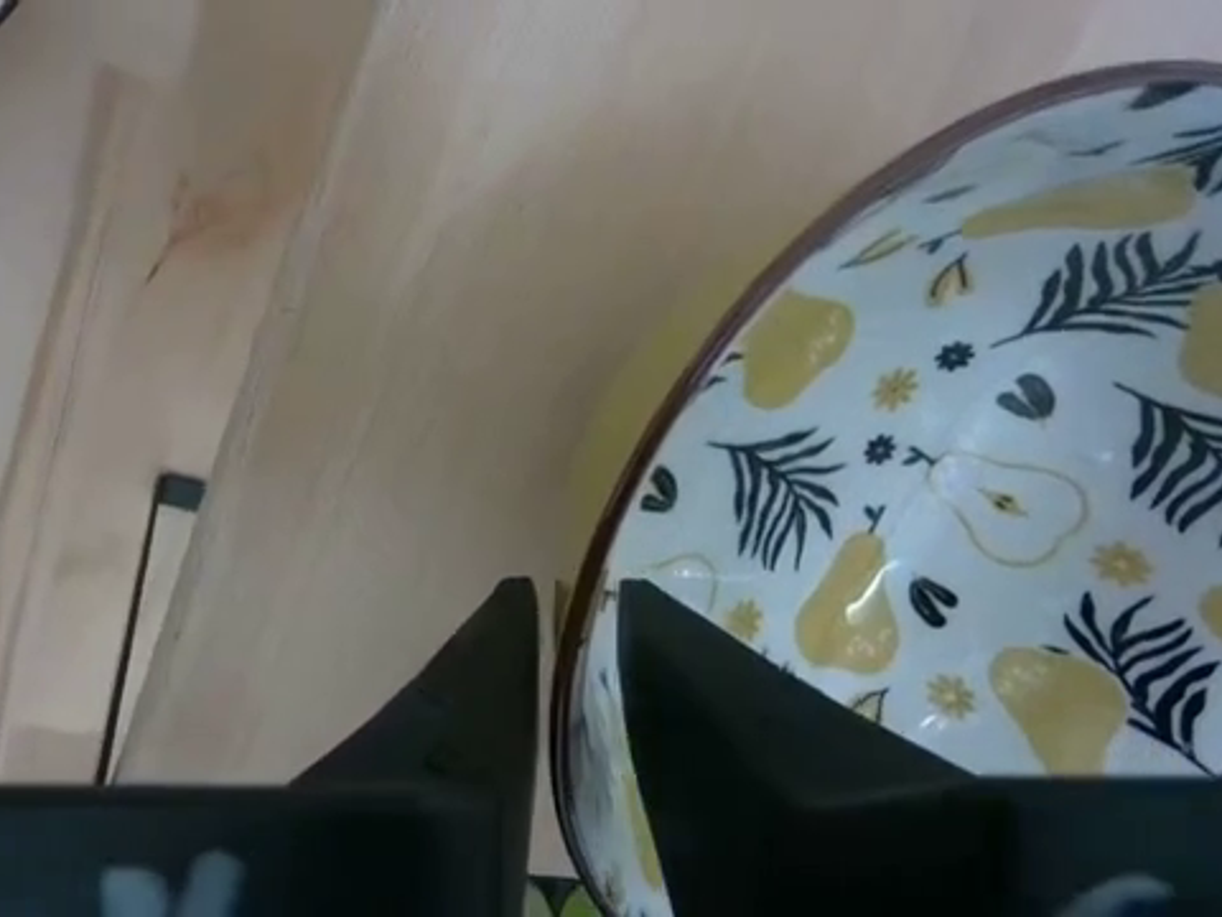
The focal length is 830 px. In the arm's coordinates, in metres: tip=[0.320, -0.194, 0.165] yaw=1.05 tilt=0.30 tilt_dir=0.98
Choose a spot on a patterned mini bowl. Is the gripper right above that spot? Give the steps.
Patterned mini bowl: pixel (953, 513)
Spot straight below the gripper: (536, 551)
Error right in the picture ≈ 0.070 m
Error up in the picture ≈ 0.000 m
Picture right, in the arm's axes = (cos(yaw), sin(yaw)) = (cos(1.05), sin(1.05)) = (0.498, 0.867)
Picture up, in the arm's axes = (-sin(yaw), cos(yaw)) = (-0.867, 0.498)
Move = error right × picture right + error up × picture up = 0.070 × (0.498, 0.867) + 0.000 × (-0.867, 0.498) = (0.035, 0.061) m
Target = tip + move = (0.320, -0.194) + (0.035, 0.061) = (0.355, -0.133) m
Distance to move = √(0.035² + 0.061²) = 0.070 m
Lined up (within 0.02 m)? 0.070 ≥ 0.02, so no
